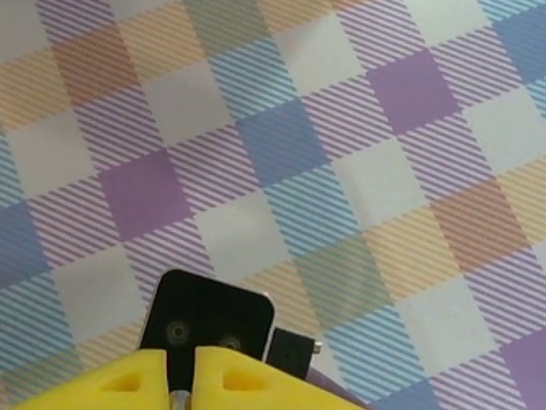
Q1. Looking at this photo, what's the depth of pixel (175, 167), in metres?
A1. 0.757 metres

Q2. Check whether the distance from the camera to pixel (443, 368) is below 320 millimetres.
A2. no

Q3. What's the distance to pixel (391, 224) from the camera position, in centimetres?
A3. 78.5 centimetres

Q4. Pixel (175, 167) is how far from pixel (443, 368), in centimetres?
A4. 37.6 centimetres

